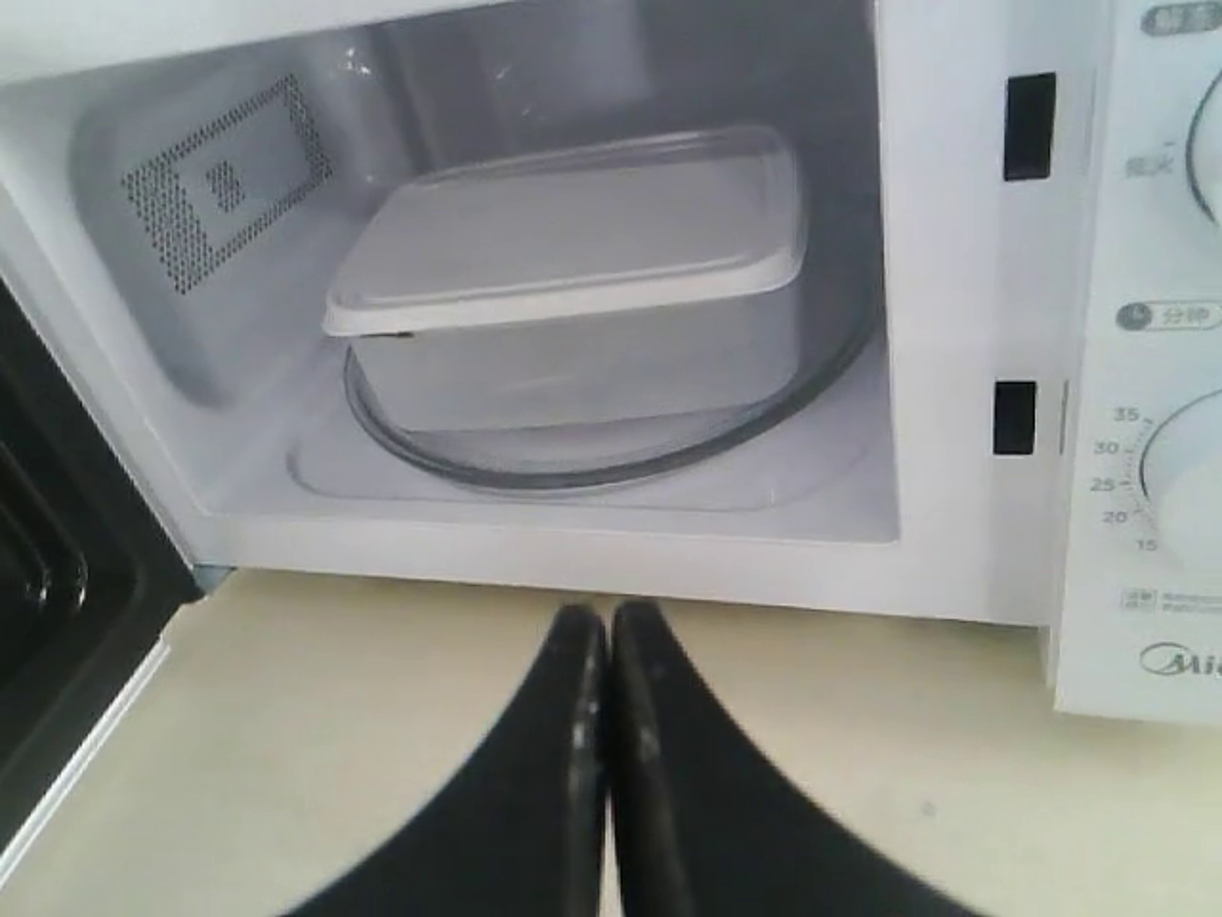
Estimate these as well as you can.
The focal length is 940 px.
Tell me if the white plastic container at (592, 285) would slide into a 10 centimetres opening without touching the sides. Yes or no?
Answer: no
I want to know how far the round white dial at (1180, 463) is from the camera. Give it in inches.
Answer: 8.2 inches.
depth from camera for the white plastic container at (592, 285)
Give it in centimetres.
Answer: The depth is 32.5 centimetres.
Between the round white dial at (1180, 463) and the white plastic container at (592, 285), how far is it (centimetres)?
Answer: approx 18.4 centimetres
